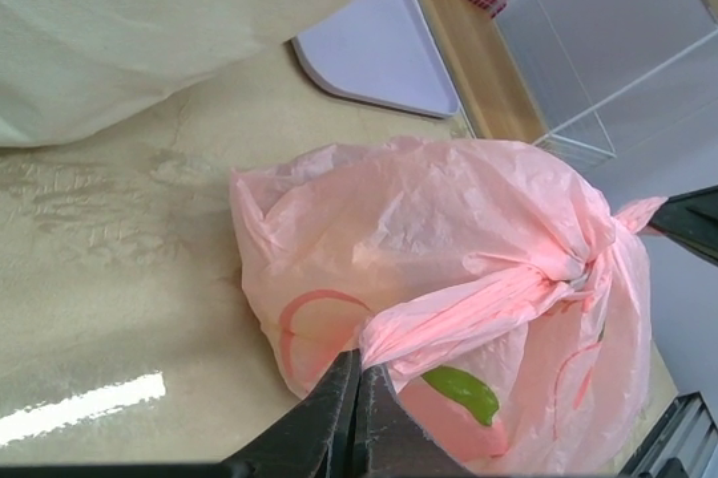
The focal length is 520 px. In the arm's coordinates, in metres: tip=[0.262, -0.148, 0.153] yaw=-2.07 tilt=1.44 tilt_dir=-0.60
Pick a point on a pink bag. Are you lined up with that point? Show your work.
Pink bag: at (370, 243)
Spot straight below the gripper: (174, 460)
Gap right in the image ≈ 0.018 m
Gap up in the image ≈ 0.063 m
Image right, in the arm's axes = (cos(yaw), sin(yaw)) = (cos(-2.07), sin(-2.07)) = (-0.479, -0.878)
Image up, in the arm's axes = (-sin(yaw), cos(yaw)) = (0.878, -0.479)
Move = gap right · image right + gap up · image up = 0.018 · (-0.479, -0.878) + 0.063 · (0.878, -0.479) = (0.047, -0.046) m
Target = tip + move = (0.262, -0.148) + (0.047, -0.046) = (0.309, -0.194) m
Distance to move = √(0.047² + (-0.046)²) = 0.066 m
Lined up (within 0.02 m)? 0.066 ≥ 0.02, so no
